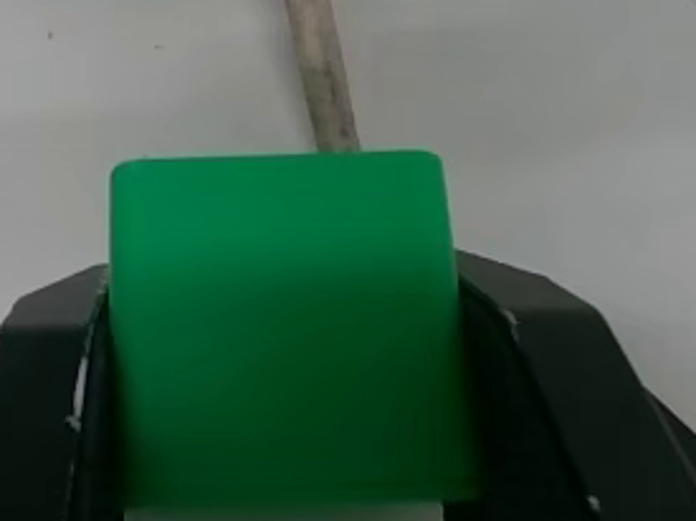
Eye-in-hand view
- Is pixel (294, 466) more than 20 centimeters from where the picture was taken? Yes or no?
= no
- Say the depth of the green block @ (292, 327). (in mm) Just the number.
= 78
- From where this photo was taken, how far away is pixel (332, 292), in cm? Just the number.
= 7.9
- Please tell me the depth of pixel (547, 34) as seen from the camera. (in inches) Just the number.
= 4.6
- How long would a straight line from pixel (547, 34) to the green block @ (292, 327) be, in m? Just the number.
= 0.056
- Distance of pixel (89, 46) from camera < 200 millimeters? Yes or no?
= yes
